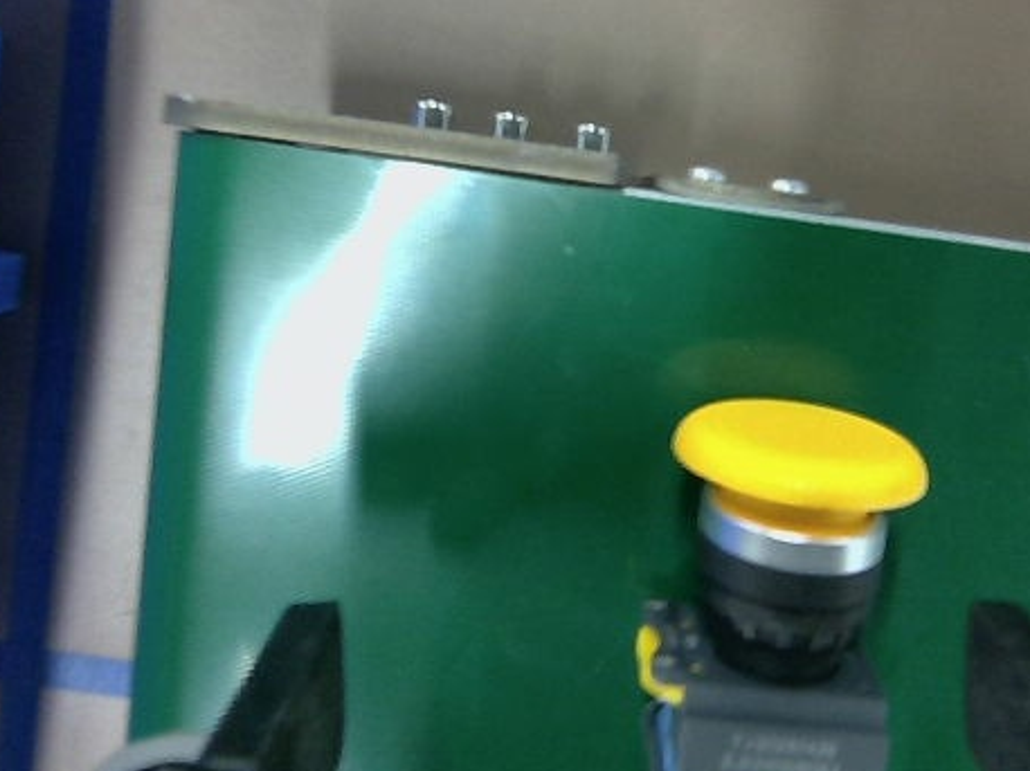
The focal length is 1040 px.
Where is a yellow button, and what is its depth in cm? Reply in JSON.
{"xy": [794, 455], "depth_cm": 17.6}
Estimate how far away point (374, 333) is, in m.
0.185
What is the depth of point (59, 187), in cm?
25.1
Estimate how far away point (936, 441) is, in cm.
18.8
